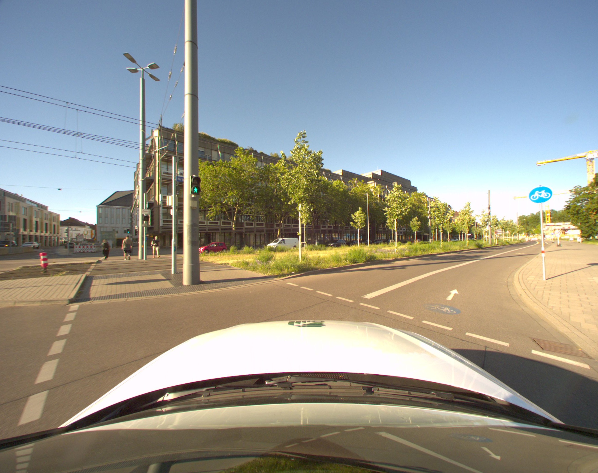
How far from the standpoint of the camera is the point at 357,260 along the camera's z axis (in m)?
12.1

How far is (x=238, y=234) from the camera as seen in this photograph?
5391 cm

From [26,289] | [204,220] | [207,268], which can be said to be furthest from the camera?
[204,220]

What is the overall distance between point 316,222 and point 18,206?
8666 centimetres

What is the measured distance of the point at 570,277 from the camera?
799 centimetres

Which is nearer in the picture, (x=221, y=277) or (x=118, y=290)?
(x=118, y=290)

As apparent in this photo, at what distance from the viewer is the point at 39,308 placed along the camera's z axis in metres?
4.49

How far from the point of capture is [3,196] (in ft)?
197

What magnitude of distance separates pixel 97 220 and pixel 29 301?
294ft

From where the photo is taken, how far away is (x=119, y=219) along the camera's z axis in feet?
244

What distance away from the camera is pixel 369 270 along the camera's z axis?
10.2 metres

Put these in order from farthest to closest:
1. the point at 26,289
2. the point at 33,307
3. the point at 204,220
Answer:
the point at 204,220 > the point at 26,289 > the point at 33,307

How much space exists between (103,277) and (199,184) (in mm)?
4812

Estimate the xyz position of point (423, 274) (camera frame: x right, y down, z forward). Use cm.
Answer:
(496, 159, 921)

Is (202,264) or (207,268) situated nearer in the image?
(207,268)

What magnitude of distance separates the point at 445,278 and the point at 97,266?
53.3 feet

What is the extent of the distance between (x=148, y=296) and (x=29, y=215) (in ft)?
357

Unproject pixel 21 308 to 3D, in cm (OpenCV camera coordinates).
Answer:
(-574, 147, 455)

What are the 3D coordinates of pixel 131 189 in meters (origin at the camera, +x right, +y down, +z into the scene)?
(-41.31, -10.79, 53.81)

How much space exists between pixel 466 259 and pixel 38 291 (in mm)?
20476

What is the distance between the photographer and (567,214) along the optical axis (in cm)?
5862

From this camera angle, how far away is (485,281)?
785 centimetres

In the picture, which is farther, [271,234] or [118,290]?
[271,234]
